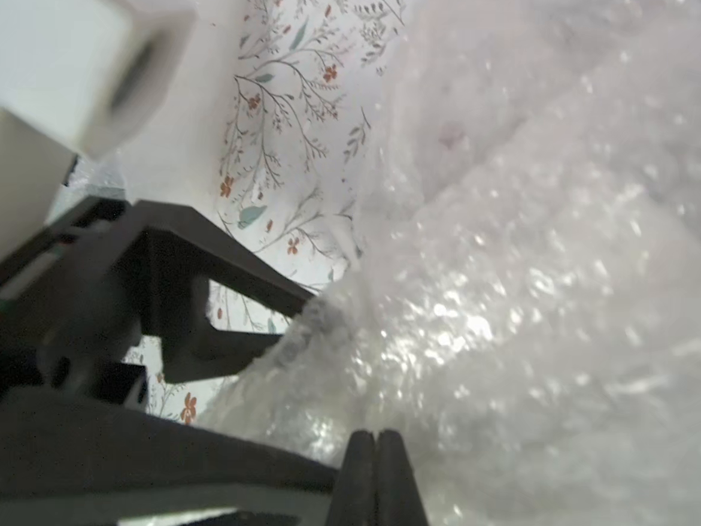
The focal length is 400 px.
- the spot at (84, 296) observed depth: 105 millimeters
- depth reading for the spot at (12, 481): 74 millimeters
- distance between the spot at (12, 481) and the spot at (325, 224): 203 millimeters
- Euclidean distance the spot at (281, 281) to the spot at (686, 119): 122 millimeters
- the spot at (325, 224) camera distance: 265 millimeters
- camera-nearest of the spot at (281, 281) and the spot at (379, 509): The spot at (379, 509)
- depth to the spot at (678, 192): 73 millimeters
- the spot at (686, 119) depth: 71 millimeters
